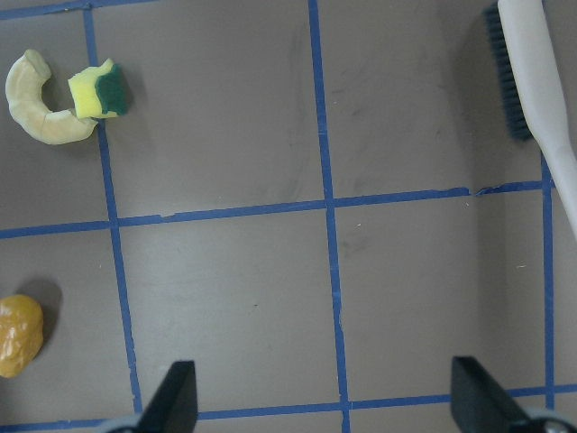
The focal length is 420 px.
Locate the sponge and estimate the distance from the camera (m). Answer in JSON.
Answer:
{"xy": [99, 87], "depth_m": 0.408}

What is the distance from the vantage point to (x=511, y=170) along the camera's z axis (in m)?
0.456

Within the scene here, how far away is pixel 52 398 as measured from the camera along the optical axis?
50.2cm

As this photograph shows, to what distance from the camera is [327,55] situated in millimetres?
446

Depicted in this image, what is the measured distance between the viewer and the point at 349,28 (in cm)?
44.3

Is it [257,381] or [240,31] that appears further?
[257,381]

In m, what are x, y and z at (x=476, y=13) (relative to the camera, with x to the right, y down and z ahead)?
(0.192, -0.210, 0.437)

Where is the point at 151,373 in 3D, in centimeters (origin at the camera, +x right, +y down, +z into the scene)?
(-16.9, 18.9, 49.4)

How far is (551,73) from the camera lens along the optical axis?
1.287ft

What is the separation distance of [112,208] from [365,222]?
0.287 m

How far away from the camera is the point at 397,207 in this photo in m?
0.463

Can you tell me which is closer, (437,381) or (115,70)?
(115,70)

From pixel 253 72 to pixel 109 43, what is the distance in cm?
16.1

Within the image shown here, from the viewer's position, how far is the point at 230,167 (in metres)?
0.463

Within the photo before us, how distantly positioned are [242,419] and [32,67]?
456 mm

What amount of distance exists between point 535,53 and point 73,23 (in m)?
0.474

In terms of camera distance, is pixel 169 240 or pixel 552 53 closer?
pixel 552 53

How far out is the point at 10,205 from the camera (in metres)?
0.475
